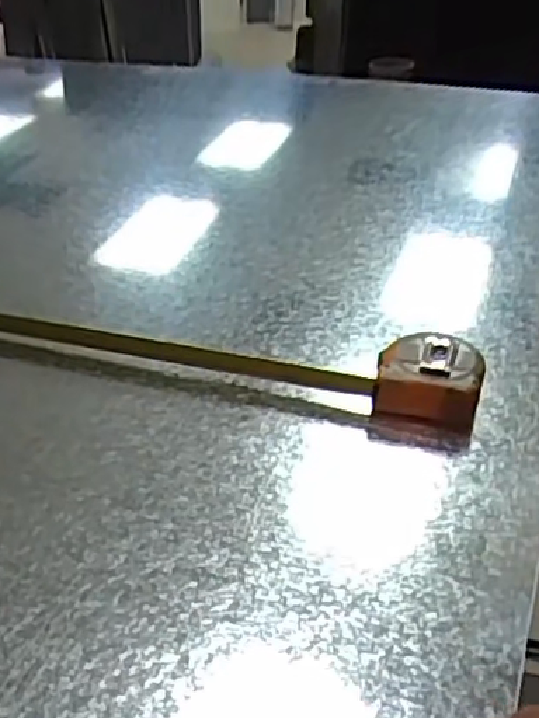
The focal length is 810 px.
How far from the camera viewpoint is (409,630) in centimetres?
36.0

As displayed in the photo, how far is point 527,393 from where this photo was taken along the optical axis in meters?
0.514

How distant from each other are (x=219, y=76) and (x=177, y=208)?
188.7cm

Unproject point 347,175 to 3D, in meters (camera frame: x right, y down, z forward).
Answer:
(0.065, -0.154, 0.784)

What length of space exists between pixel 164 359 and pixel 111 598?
0.637 feet

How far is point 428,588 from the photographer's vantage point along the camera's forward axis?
38.1 centimetres

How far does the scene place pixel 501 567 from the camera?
394mm

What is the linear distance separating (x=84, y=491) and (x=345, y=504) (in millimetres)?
140

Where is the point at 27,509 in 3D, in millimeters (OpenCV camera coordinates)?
(-128, 78, 414)

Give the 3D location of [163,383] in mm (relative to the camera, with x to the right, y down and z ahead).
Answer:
(-67, 16, 518)

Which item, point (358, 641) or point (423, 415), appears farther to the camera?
point (423, 415)

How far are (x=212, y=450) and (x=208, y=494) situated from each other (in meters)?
0.034

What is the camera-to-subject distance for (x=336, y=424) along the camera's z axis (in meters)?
0.492

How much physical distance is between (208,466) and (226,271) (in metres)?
0.220

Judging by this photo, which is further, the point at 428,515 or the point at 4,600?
the point at 428,515

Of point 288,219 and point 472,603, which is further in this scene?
point 288,219

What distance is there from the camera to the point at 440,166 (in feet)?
2.689

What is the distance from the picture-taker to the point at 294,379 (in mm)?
503

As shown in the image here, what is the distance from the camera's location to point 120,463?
44.9cm

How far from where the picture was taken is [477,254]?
2.173ft

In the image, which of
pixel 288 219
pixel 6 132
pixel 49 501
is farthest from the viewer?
pixel 6 132

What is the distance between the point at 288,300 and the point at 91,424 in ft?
0.614

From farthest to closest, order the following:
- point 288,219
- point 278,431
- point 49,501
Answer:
point 288,219
point 278,431
point 49,501
